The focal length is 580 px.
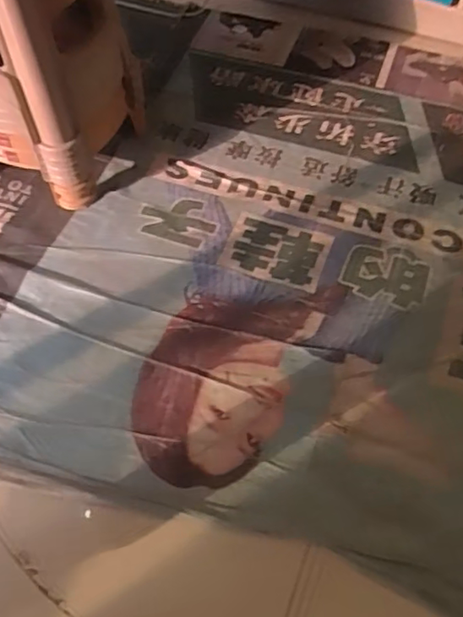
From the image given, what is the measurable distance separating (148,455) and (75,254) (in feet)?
1.681

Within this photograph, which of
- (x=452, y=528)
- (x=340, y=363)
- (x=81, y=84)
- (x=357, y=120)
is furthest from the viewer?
(x=357, y=120)

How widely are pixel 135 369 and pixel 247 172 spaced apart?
610 millimetres

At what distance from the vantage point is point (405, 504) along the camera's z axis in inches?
39.10

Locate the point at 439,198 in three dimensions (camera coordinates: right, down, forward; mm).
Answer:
(509, -266, 1409)

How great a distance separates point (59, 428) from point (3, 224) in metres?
0.569

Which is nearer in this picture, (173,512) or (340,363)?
(173,512)

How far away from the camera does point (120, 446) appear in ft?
3.462

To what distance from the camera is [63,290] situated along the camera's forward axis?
4.112 ft

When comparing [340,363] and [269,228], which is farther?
[269,228]

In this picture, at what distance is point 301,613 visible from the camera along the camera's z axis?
892 millimetres

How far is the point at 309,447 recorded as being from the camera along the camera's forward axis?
1.046m

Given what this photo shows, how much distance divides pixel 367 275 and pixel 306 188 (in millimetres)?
294

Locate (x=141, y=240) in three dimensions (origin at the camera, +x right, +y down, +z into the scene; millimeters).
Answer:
(-205, -153, 1346)

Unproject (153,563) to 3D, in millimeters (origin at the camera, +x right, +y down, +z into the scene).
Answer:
(-129, 424, 940)

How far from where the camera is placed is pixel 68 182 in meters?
1.335

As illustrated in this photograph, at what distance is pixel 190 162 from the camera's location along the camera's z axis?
1.481 metres

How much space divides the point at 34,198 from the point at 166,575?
94.7cm

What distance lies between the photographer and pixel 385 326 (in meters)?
1.185

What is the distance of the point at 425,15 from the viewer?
1725mm

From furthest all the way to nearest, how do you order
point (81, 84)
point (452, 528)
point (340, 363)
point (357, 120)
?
point (357, 120) > point (81, 84) > point (340, 363) > point (452, 528)

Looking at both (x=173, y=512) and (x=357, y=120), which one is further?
(x=357, y=120)

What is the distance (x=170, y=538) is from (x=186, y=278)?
1.821ft
